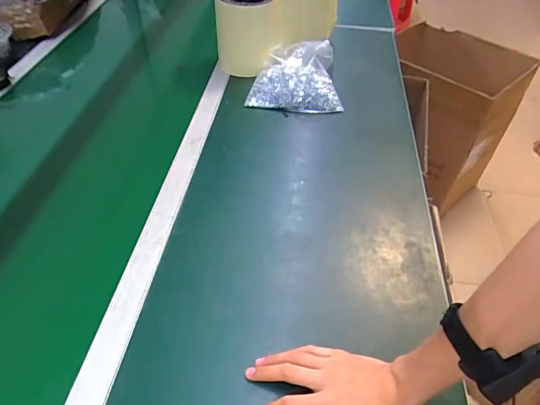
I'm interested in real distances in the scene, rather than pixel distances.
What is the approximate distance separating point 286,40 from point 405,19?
5.845ft

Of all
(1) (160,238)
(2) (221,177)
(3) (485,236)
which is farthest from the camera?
(3) (485,236)

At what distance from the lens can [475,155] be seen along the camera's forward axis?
136.5 cm

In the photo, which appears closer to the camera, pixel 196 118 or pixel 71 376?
pixel 196 118

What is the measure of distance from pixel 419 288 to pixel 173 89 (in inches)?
24.56

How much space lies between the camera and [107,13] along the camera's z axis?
1250mm

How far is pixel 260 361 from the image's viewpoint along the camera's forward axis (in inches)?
18.03

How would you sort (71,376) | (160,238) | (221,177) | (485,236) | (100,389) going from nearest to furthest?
(100,389)
(160,238)
(221,177)
(71,376)
(485,236)

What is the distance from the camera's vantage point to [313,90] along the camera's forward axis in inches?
31.97

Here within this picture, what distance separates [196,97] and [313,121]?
0.887 feet

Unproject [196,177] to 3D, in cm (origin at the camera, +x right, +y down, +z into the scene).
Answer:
(-12.5, -4.3, 68.1)

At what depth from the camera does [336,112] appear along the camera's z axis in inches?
32.29

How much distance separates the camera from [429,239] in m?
0.60

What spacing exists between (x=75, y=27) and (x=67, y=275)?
650 mm

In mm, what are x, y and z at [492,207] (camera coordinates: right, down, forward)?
(926, 21, 1635)

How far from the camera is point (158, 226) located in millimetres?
600

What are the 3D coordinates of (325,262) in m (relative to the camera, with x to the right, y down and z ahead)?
(0.080, 0.086, 0.568)

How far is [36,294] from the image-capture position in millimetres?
960

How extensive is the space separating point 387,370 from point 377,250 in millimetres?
193

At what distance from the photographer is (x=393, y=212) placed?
63.3 centimetres

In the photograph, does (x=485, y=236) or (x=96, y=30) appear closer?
(x=96, y=30)

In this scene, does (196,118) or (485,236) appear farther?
(485,236)

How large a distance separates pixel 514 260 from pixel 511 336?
0.07 m
